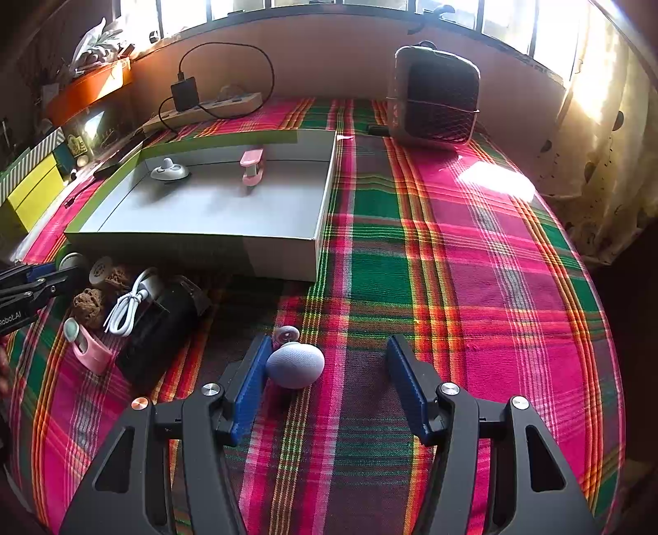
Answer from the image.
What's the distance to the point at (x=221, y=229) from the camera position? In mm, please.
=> Around 176 millimeters.
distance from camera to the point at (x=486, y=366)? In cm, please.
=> Around 11 centimeters.
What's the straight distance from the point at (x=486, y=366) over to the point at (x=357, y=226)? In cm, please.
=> Around 13 centimeters.
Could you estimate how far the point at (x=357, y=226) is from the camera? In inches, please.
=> Around 7 inches.
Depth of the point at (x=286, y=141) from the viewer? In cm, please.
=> Around 22 centimeters.
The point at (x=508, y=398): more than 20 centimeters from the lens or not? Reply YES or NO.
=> NO.
